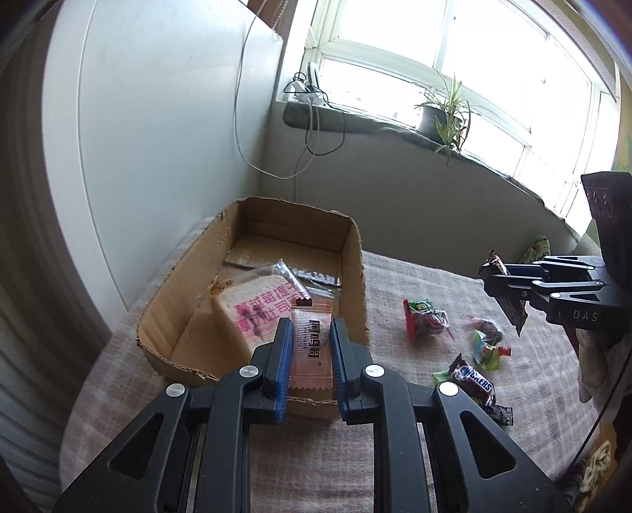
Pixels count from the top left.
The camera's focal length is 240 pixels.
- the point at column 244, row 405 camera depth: 0.065 metres.
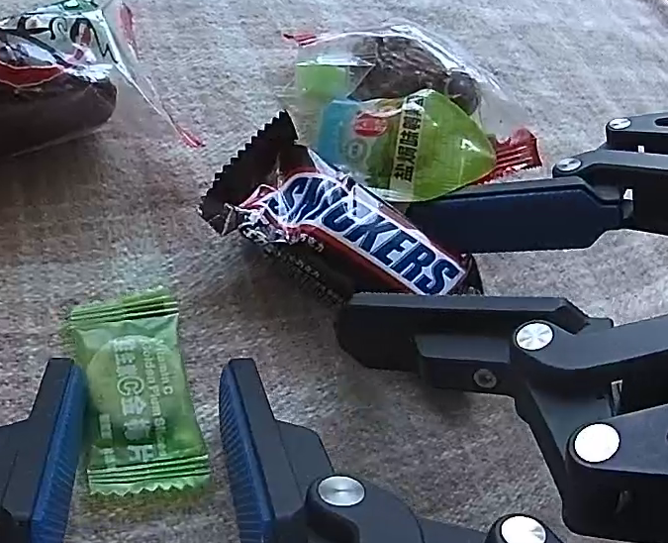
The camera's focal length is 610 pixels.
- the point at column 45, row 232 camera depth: 0.135 metres.
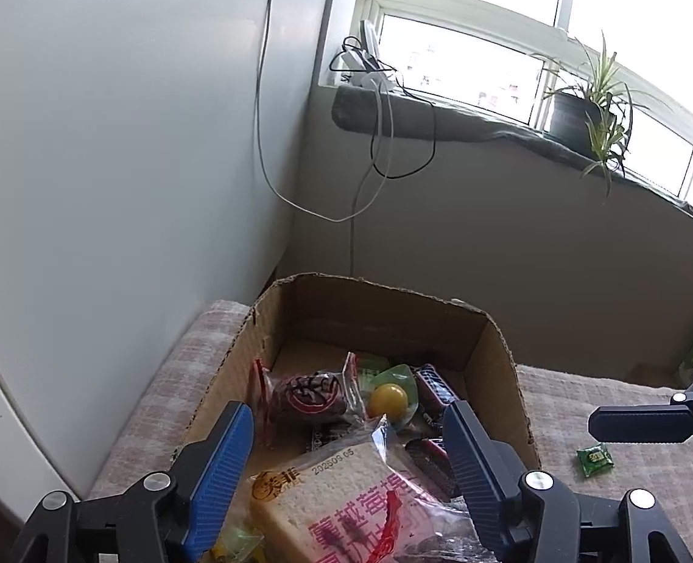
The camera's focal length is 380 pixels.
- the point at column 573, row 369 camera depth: 0.806 metres.
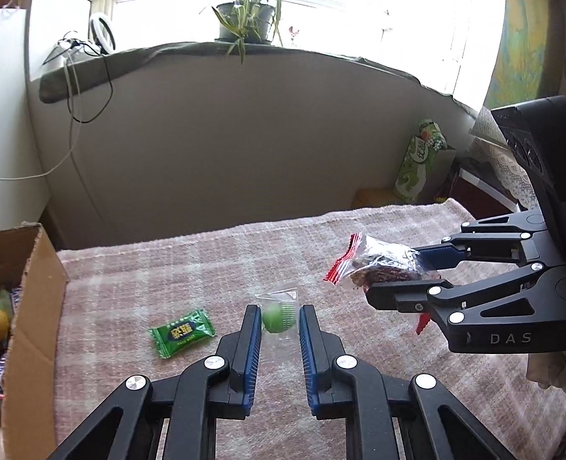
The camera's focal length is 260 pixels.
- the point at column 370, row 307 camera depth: 0.217 metres.
